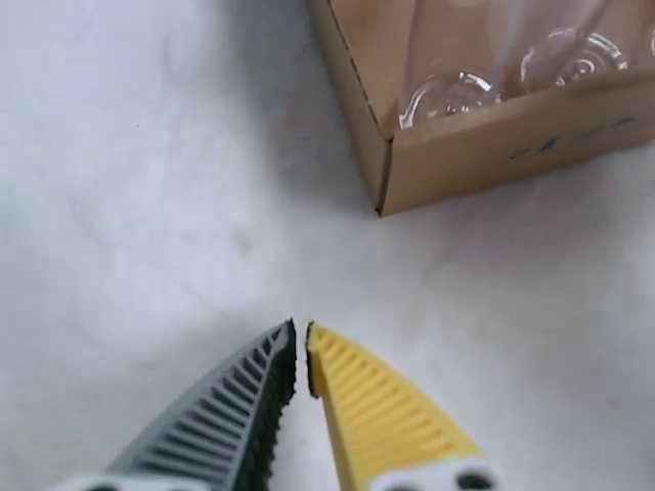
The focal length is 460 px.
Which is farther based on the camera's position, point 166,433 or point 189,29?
point 189,29

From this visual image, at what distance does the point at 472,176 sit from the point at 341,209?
0.049 metres

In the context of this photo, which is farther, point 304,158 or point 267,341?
point 304,158

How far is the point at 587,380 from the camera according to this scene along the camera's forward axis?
0.158 m

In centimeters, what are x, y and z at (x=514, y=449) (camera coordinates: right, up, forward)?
(6.1, -6.7, 15.3)

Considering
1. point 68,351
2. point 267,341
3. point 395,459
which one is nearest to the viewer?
point 395,459

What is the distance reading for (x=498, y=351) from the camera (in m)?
0.162

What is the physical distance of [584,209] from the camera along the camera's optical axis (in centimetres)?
17.2

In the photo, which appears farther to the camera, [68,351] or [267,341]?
[68,351]

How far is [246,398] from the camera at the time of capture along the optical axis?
10.2 cm

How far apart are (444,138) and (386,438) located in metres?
0.081

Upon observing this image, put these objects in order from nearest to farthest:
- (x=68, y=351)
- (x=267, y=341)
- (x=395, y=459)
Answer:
(x=395, y=459), (x=267, y=341), (x=68, y=351)

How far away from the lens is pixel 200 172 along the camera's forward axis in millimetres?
184

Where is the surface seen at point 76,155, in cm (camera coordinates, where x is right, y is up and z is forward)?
(-10.4, 3.8, 19.1)

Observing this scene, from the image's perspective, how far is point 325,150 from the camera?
183 mm

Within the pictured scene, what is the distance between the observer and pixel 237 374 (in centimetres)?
10.9

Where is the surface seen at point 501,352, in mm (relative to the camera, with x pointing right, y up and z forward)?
(60, -36, 162)

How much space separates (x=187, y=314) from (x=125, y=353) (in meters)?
0.026

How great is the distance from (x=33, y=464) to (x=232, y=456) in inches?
4.83

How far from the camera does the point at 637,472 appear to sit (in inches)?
5.91

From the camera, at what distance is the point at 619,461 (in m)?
0.151

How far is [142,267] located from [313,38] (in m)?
0.117

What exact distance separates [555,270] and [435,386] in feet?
0.197
